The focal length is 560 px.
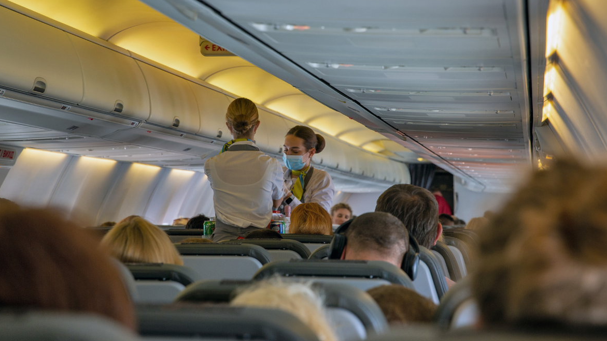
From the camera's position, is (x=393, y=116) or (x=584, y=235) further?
(x=393, y=116)

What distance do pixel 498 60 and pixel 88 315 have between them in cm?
348

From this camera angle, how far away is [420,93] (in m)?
5.10

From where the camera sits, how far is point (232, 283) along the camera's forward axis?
159cm

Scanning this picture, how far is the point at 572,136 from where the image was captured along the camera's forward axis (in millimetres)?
6316

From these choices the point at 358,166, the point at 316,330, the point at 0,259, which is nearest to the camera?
the point at 0,259

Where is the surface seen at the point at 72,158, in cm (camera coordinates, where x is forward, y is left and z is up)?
(1146, 469, 24)

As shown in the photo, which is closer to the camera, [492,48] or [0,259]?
[0,259]

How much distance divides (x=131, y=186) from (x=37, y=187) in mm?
2529

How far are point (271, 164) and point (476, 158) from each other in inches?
317

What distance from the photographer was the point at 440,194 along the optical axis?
20.4 meters

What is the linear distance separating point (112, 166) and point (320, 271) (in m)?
11.2

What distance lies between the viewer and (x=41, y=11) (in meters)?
7.04

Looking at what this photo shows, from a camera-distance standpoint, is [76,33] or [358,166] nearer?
[76,33]

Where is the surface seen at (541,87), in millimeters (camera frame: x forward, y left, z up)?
(4622, -1956, 686)

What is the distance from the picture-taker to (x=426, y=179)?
2674 cm

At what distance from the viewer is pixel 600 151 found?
5445 millimetres

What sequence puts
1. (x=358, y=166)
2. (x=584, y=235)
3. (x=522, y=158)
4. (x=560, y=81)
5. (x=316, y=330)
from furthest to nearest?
(x=358, y=166)
(x=522, y=158)
(x=560, y=81)
(x=316, y=330)
(x=584, y=235)

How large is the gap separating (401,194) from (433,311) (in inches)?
79.5

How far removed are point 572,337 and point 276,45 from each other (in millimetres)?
3100

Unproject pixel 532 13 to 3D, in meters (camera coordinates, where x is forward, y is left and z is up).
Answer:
(2.85, -1.16, 0.80)

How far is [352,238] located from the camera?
2.75 metres

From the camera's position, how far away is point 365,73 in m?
4.36
